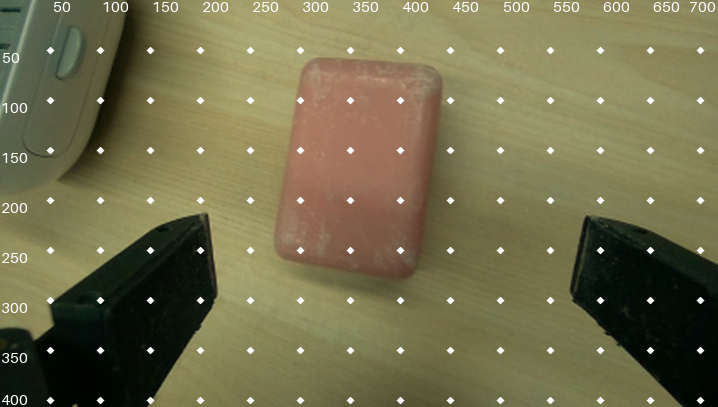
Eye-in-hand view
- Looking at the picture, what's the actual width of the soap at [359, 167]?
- 0.052m
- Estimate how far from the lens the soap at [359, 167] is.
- 0.130m
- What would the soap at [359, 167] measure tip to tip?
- 0.075m
